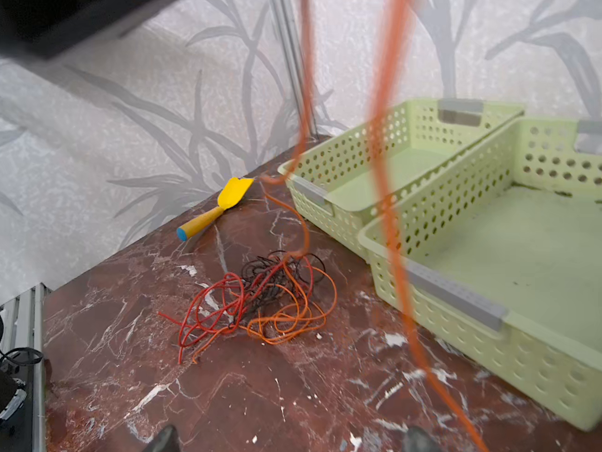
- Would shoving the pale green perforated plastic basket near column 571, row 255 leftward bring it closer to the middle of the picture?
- yes
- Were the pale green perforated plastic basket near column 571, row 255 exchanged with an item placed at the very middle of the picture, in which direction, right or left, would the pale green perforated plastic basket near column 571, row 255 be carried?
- left
